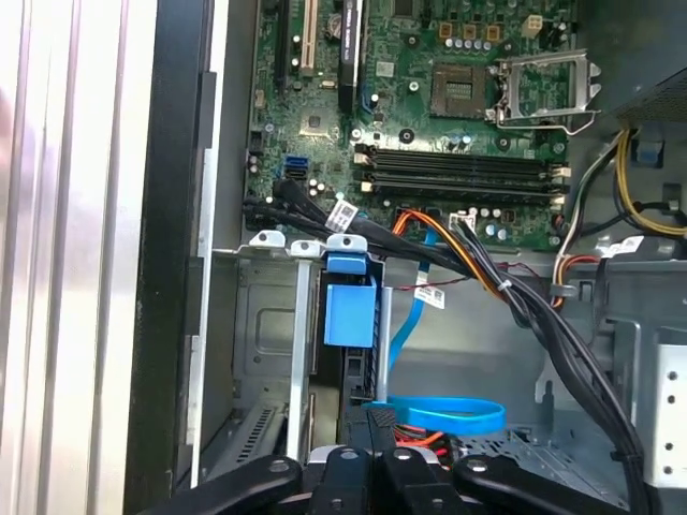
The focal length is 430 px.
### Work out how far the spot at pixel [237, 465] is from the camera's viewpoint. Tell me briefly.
I'd estimate 222 millimetres.

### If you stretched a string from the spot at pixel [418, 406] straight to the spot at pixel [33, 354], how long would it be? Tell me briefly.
Around 313 millimetres.

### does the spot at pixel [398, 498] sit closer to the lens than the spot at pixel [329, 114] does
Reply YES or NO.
YES

